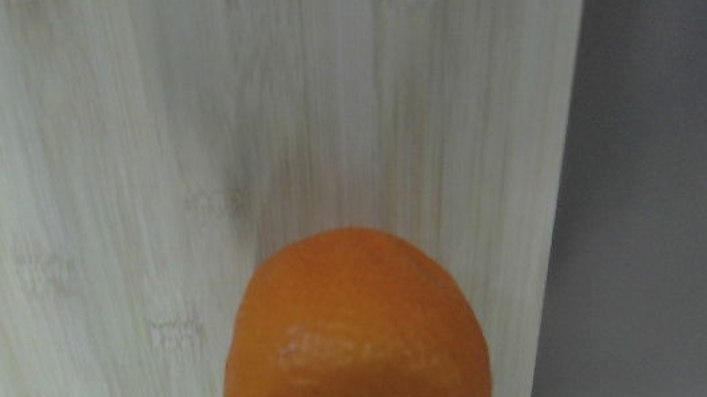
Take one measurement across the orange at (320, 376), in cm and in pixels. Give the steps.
Actual size: about 6.3 cm
Edge pixels: (226, 376), (489, 376)
Size in pixels = 489 - 226 = 263 px
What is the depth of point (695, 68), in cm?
16.5
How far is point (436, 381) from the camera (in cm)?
13.5
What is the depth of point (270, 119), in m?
0.161
